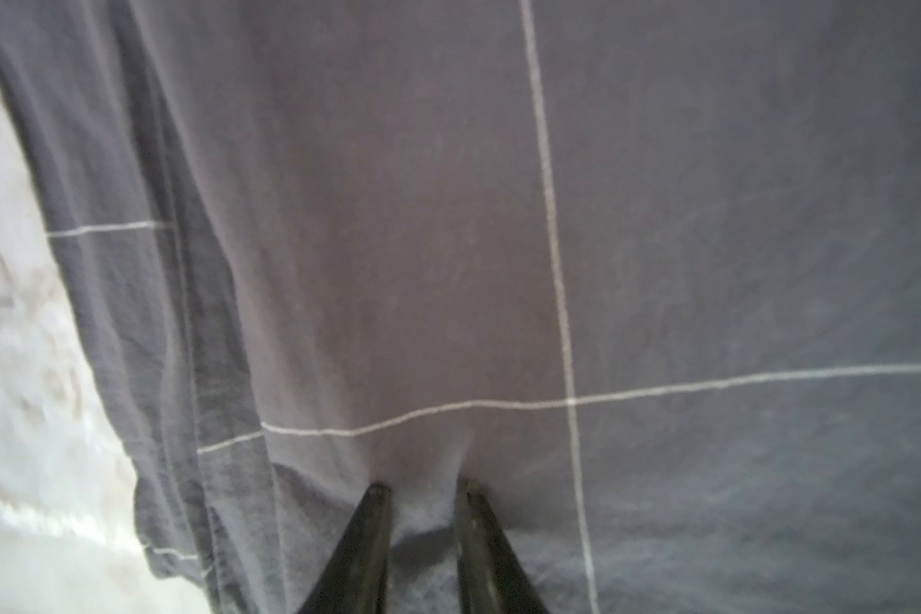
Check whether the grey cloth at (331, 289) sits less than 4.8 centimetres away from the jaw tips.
No
